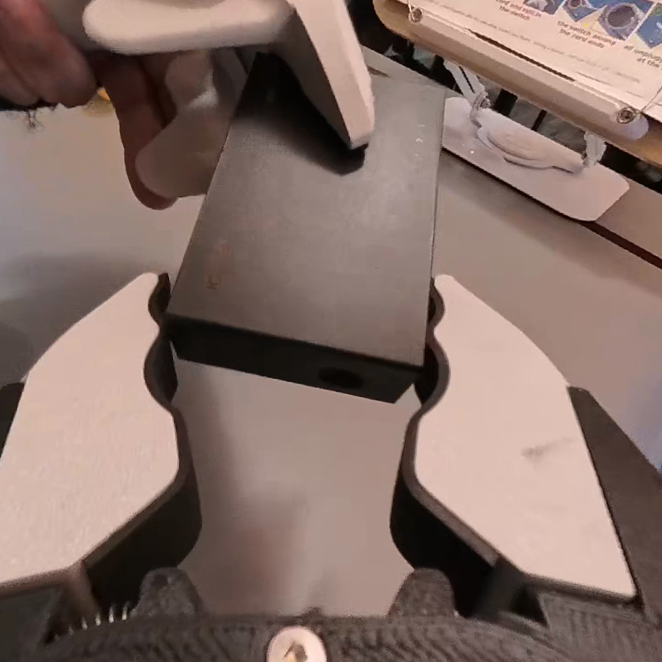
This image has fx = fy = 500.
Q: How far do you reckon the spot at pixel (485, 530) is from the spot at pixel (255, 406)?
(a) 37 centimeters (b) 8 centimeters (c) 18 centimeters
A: c
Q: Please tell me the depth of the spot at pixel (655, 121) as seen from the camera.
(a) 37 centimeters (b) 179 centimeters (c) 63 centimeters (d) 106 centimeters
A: a
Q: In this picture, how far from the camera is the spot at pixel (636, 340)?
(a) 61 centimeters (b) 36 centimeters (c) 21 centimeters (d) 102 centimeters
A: b
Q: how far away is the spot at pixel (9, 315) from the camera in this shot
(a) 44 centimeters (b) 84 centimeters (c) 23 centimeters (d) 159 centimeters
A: c
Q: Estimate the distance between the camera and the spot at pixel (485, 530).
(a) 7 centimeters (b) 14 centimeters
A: a
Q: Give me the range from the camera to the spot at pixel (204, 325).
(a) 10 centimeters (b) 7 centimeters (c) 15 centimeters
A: a
